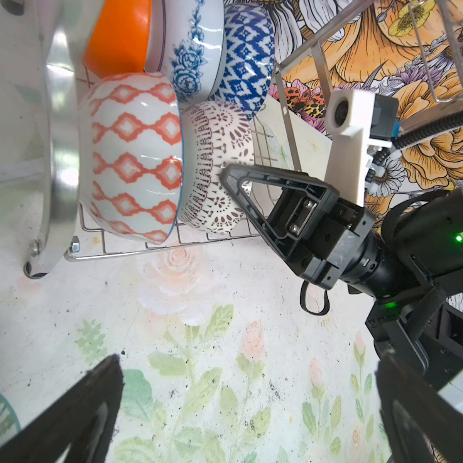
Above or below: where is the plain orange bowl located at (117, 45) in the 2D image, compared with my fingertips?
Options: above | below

above

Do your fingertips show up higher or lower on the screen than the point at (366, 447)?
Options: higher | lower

higher

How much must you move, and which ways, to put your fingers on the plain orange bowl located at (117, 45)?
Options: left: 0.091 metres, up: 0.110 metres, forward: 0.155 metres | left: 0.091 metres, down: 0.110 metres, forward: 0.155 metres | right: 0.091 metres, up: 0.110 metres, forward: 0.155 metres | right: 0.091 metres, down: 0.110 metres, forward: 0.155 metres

left: 0.091 metres, up: 0.110 metres, forward: 0.155 metres

